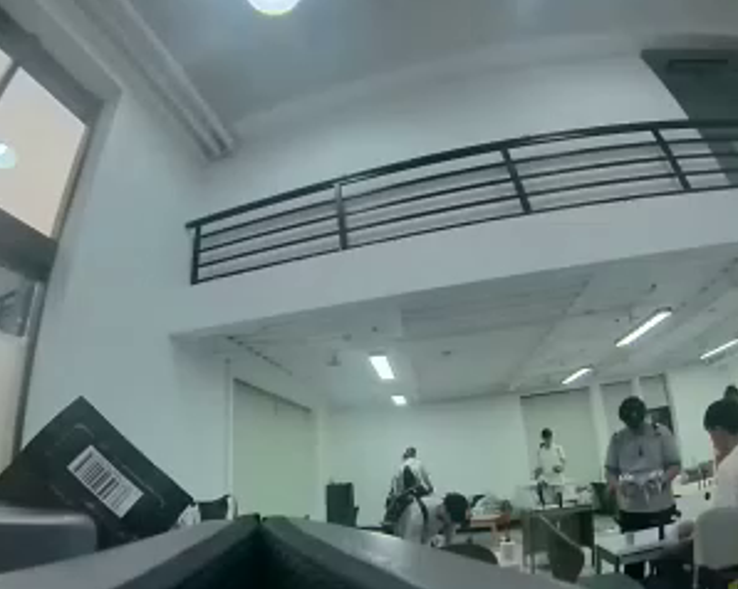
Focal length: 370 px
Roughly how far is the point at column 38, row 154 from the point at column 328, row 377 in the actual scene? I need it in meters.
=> It's about 5.275 meters.
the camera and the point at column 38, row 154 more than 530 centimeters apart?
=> no
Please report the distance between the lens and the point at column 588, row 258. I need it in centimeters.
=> 302.0 centimeters from the camera.
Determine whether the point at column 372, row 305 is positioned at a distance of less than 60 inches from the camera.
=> no
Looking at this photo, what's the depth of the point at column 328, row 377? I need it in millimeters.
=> 6320 millimeters.
